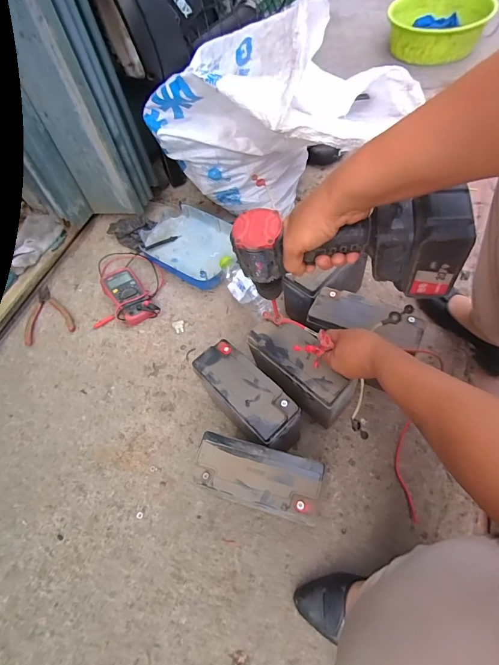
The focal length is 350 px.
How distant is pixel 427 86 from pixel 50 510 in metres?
1.54

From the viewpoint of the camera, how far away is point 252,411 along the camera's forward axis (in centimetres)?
51.8

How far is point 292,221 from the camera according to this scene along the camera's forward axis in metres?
0.37

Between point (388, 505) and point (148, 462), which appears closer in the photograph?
point (388, 505)

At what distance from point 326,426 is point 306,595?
0.26 metres

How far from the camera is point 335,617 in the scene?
1.608 feet

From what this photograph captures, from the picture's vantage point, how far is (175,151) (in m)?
0.76

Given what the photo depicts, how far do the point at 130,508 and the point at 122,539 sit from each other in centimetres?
4.9

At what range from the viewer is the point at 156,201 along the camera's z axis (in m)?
1.02

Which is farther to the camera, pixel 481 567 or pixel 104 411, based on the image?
pixel 104 411

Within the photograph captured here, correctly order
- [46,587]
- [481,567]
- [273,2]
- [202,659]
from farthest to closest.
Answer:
[273,2]
[46,587]
[202,659]
[481,567]

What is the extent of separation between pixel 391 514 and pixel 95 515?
509 mm

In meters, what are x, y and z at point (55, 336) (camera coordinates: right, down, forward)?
(-0.438, 0.009, 0.795)

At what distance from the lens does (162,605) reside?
55.5 centimetres

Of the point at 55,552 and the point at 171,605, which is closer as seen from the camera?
the point at 171,605

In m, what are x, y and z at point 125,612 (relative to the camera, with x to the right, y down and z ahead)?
(-0.196, 0.442, 0.557)

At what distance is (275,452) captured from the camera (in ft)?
1.59

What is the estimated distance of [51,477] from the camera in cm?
66.0

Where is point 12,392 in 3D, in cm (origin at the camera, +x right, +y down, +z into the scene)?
(-49.5, 12.5, 73.8)

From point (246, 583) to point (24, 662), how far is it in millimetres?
355

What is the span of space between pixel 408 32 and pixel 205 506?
1.51 meters

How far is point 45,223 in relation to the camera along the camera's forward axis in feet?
3.13

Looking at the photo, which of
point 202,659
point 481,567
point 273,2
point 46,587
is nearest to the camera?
point 481,567
